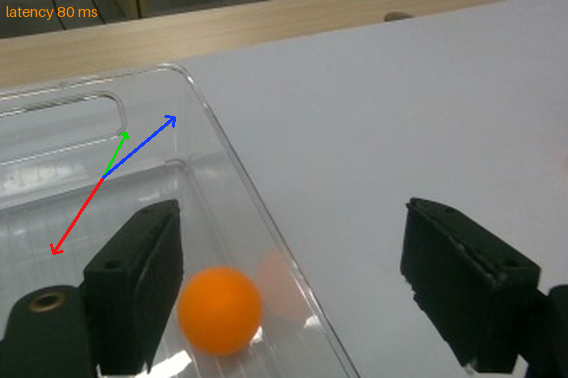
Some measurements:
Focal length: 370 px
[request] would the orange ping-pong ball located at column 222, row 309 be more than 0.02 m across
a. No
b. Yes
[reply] b
